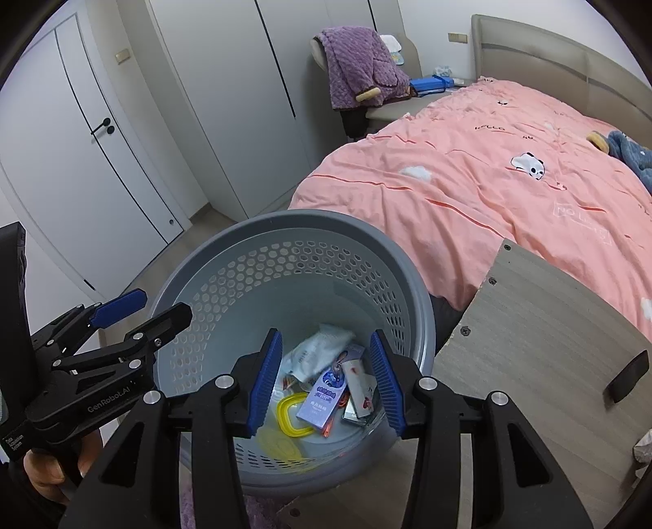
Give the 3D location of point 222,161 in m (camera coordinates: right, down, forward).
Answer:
(-0.504, -0.538, 1.049)

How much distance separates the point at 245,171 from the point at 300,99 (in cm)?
53.0

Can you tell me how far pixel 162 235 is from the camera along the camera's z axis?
1.461 meters

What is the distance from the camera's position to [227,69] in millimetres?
794

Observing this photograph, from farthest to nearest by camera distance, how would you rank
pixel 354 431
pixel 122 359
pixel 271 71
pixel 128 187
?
pixel 128 187 → pixel 271 71 → pixel 354 431 → pixel 122 359

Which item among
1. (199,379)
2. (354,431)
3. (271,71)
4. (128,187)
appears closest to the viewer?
(199,379)

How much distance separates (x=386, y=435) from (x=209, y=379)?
0.232 metres

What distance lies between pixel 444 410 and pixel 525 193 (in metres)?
0.483

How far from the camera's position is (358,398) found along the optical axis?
33.2cm

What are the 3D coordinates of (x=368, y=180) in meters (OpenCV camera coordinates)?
(0.089, -0.195, 0.501)

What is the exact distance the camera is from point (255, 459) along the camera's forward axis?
16.8 cm

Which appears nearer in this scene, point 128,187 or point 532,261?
point 532,261

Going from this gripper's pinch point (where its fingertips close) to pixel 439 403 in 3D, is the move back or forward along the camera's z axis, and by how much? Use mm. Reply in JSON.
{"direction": "back", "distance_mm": 65}

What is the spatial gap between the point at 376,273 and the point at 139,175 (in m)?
1.644

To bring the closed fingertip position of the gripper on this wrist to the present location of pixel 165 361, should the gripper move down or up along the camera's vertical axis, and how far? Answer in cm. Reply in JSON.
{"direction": "down", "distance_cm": 5.4}

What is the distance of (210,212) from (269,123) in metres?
0.820

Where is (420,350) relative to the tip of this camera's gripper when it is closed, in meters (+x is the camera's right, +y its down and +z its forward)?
(0.059, 0.013, 0.017)

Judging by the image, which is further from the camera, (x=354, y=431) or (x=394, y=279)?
(x=354, y=431)

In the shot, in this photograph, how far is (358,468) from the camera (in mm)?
112

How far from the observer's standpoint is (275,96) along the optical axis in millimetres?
1047

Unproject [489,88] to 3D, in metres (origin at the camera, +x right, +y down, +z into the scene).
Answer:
(0.971, -1.103, 0.943)

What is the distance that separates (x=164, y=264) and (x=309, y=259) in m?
1.517

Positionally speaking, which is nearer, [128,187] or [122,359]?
[122,359]

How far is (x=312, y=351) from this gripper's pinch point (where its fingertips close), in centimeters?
24.4

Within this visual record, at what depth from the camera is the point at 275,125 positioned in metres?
1.145

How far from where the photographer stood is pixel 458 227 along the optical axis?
0.340 meters

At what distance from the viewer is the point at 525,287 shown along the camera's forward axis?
6.74 inches
